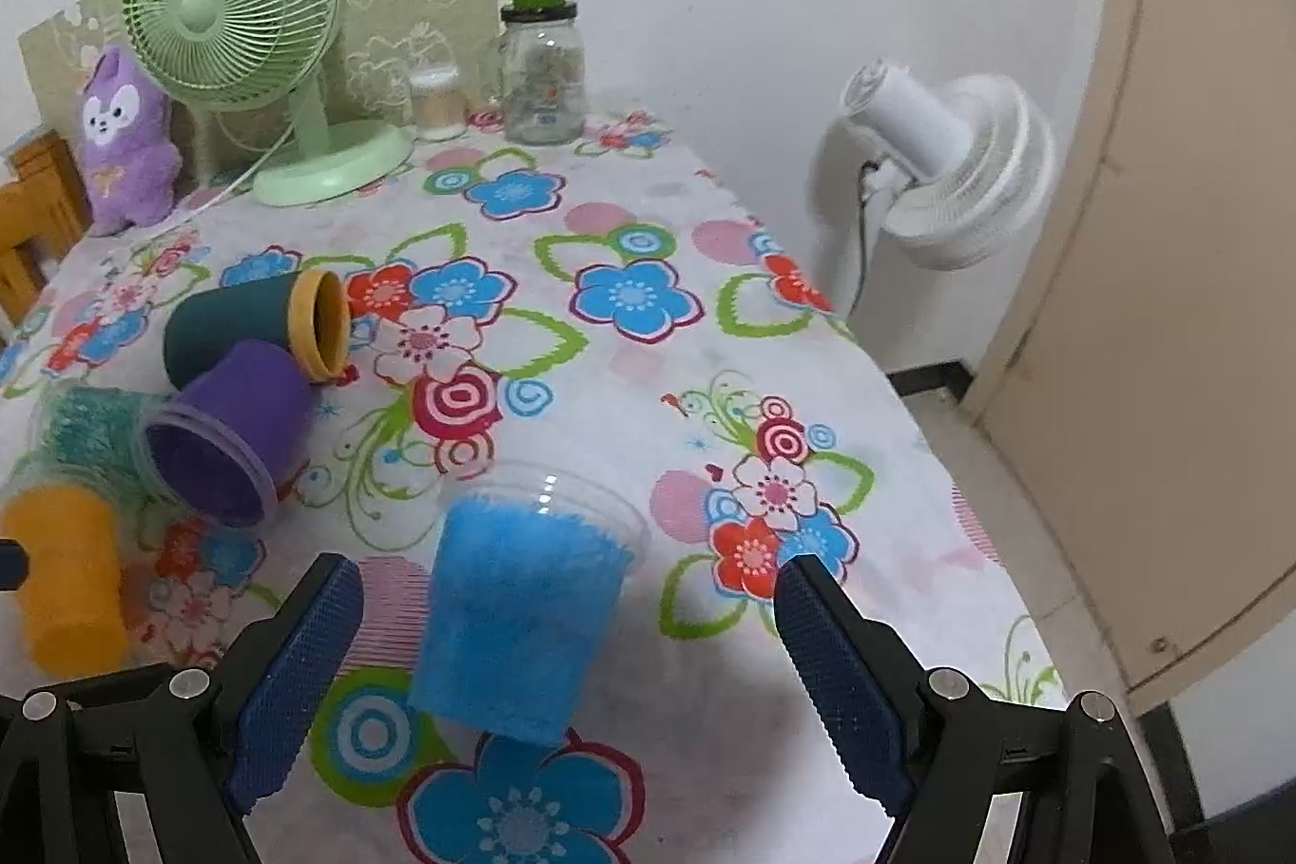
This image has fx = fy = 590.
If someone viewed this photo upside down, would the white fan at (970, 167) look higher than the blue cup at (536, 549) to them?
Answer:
No
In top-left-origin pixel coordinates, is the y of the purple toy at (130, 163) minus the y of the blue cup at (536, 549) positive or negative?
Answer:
Negative
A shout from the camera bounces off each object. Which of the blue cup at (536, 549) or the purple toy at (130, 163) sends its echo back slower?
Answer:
The purple toy
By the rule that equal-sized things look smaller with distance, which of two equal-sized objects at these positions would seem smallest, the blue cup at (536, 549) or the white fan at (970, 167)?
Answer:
The white fan
